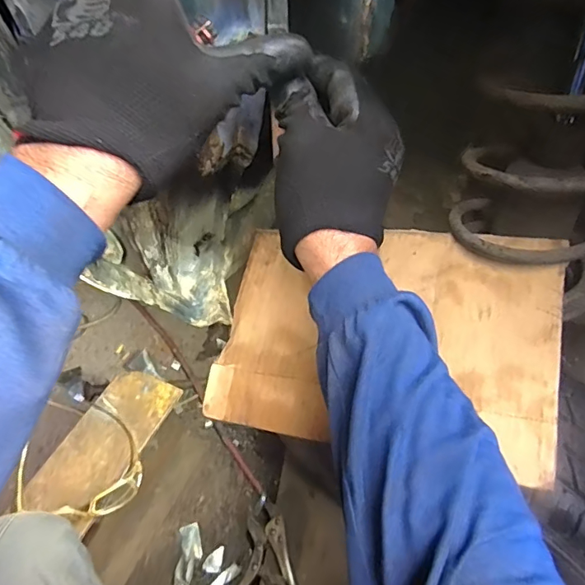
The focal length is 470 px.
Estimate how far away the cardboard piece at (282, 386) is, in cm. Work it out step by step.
Edges: (233, 308), (558, 377)
Actual span: about 29.4 cm
Span in pixels = sqrt((558 - 233)^2 + (377 - 308)^2) = 332 px
Distance = focal length * actual span / span in pixels = 470 * 29.4 / 332 = 41.6 cm
